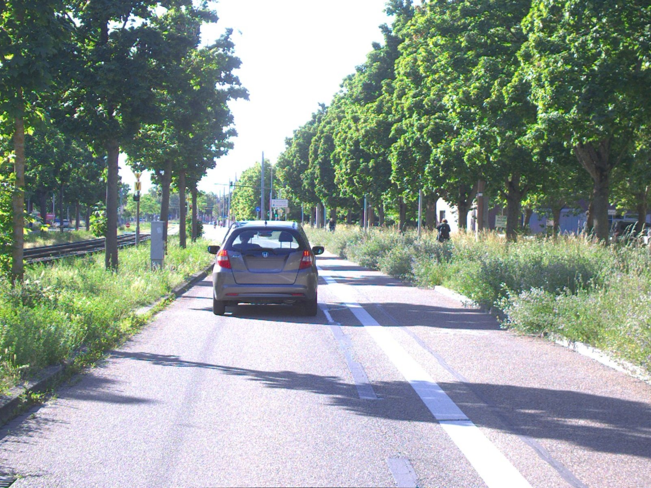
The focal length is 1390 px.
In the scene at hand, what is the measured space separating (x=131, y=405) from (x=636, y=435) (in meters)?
4.11

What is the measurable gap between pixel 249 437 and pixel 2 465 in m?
1.95

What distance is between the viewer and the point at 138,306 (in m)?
19.8

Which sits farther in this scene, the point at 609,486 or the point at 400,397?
the point at 400,397

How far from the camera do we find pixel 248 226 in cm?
2143

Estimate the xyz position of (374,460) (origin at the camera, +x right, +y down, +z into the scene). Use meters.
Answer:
(0.31, 1.38, 8.96)

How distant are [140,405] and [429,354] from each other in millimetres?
5296

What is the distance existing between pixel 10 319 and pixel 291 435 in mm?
5648

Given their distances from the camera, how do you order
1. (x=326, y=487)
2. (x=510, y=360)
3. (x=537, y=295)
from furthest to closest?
(x=537, y=295)
(x=510, y=360)
(x=326, y=487)

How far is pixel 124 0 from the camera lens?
27.1 meters

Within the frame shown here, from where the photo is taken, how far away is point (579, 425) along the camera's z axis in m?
10.5

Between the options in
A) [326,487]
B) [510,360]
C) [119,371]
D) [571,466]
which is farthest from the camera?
[510,360]

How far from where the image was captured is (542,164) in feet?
172

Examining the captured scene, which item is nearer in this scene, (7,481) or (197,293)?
(7,481)

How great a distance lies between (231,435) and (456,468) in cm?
190

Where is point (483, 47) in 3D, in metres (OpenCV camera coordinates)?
(4.99, -6.15, 43.92)

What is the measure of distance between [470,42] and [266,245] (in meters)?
22.8

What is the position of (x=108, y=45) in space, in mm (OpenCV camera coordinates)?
(-4561, -4126, 29134)

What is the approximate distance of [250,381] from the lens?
13.3 m

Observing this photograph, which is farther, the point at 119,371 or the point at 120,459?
the point at 119,371

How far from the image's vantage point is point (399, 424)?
1059 cm

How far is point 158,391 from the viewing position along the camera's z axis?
12498 millimetres

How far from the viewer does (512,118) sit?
41324mm
